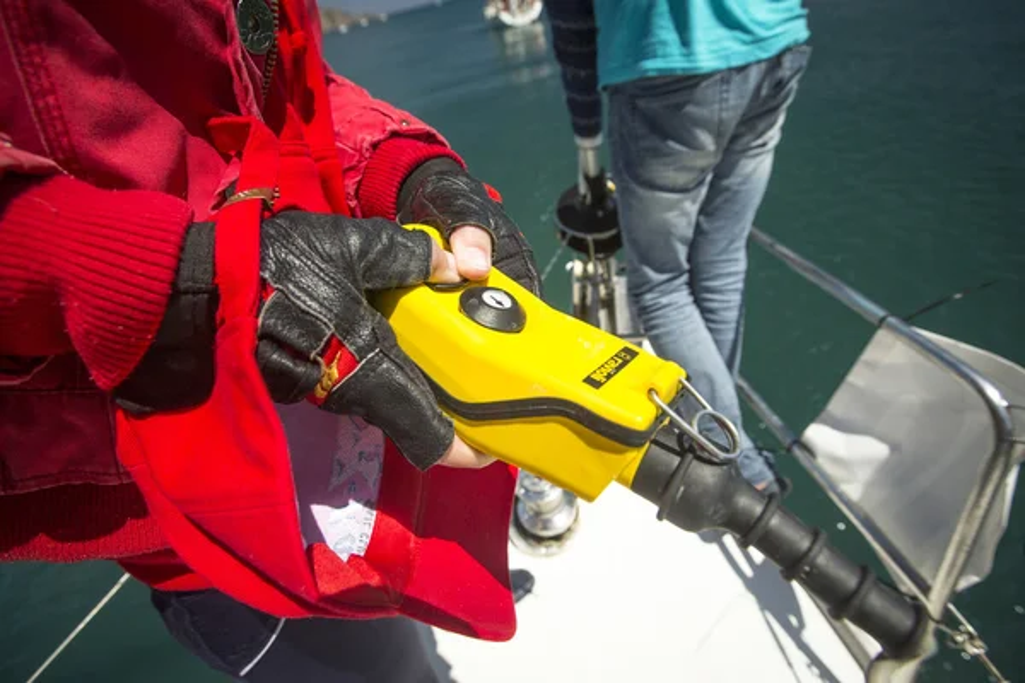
Q1. Measured side to side, is the leather glove at <306, 328> larger than 5 cm? Answer yes or no.
A1. yes

Q2. Check which of the leather glove at <306, 328> and the black fingerless glove at <467, 207> is farther from the camera.
A2. the black fingerless glove

